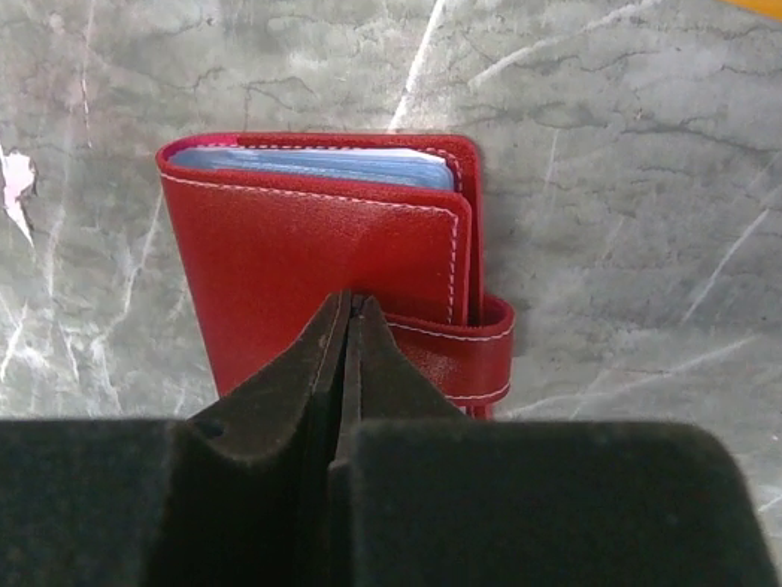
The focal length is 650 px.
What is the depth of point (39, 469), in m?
0.03
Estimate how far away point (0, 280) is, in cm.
22.1
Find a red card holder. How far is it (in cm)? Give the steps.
Pixel: (314, 250)
Opposite edges: (187, 275), (484, 275)
Apparent size = 484 - 187 = 297 px
True size ~ 7.3 cm
Distance = focal length * true size / apparent size = 650 * 7.3 / 297 = 16.0 cm
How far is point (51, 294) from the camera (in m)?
0.22
